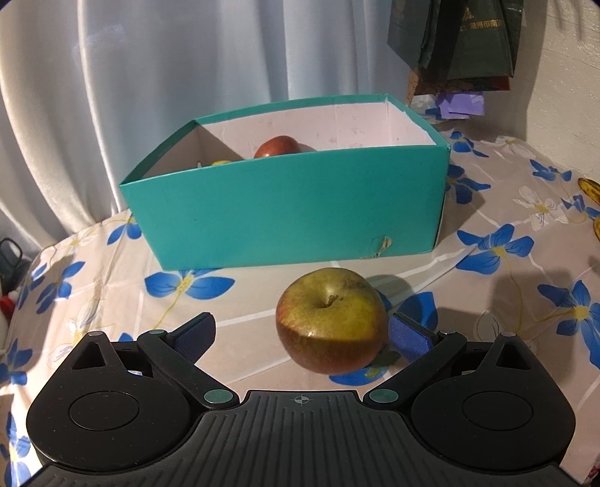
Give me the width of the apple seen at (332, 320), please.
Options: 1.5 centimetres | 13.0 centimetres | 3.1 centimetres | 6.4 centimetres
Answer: 6.4 centimetres
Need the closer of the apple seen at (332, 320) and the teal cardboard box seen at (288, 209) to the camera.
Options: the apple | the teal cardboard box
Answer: the apple
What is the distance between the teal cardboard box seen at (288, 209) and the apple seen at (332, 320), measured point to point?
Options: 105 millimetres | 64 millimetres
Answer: 105 millimetres
